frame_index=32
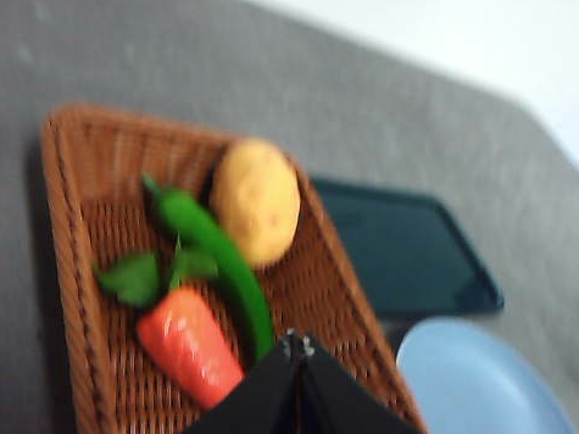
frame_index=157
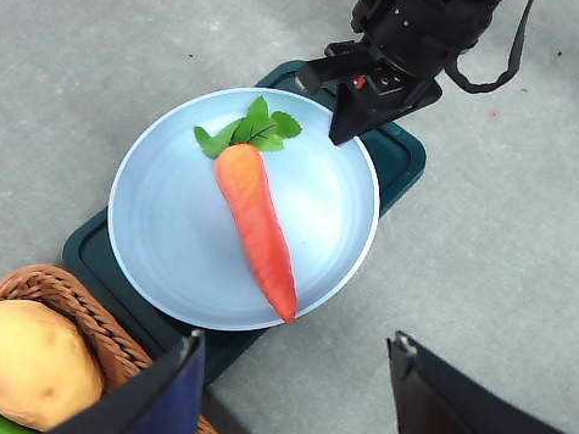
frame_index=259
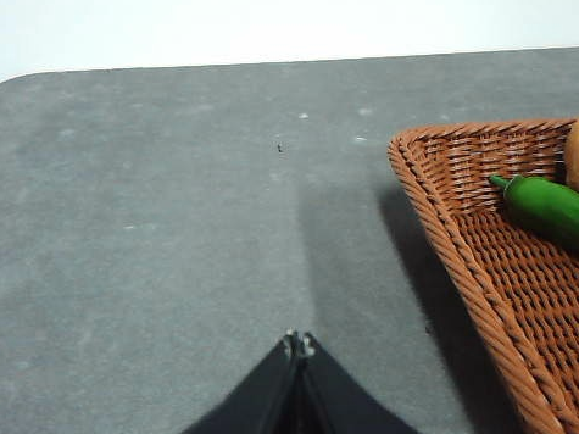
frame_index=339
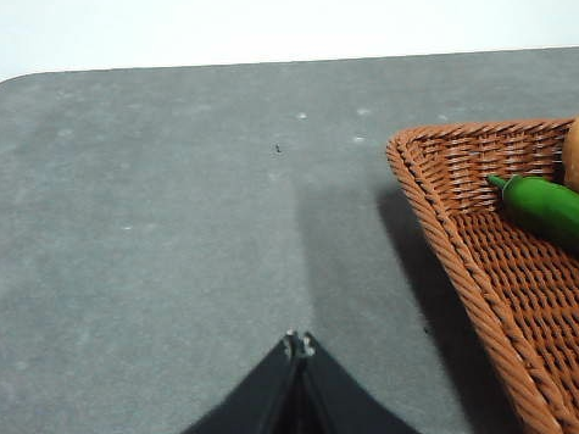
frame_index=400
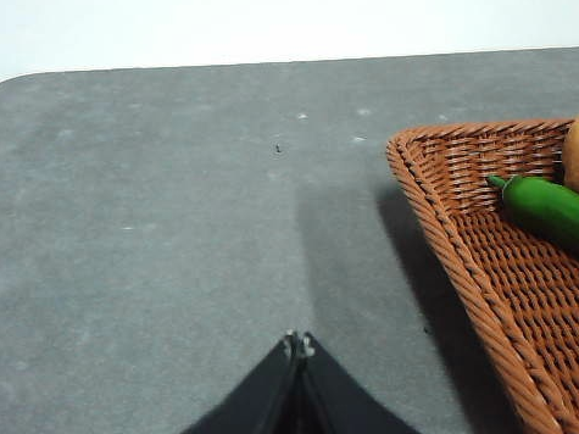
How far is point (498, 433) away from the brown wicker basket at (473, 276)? 2.8 inches
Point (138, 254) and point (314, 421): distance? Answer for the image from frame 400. 11.6 inches
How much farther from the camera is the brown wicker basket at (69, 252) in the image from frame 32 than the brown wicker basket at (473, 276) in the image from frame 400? 1.8 inches
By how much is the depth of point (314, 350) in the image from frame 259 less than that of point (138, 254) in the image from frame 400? 10.0 inches
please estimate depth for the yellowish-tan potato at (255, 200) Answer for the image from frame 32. 14.8 inches
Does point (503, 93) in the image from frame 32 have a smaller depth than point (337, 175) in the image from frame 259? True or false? false
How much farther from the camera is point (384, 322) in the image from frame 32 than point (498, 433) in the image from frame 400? 8.9 inches
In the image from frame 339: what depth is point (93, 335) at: 12.0 inches
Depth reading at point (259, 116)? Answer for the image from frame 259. 23.0 inches
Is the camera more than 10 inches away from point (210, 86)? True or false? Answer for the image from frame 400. true
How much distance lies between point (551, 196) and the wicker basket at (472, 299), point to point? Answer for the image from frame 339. 5.5 inches
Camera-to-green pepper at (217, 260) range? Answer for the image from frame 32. 14.3 inches
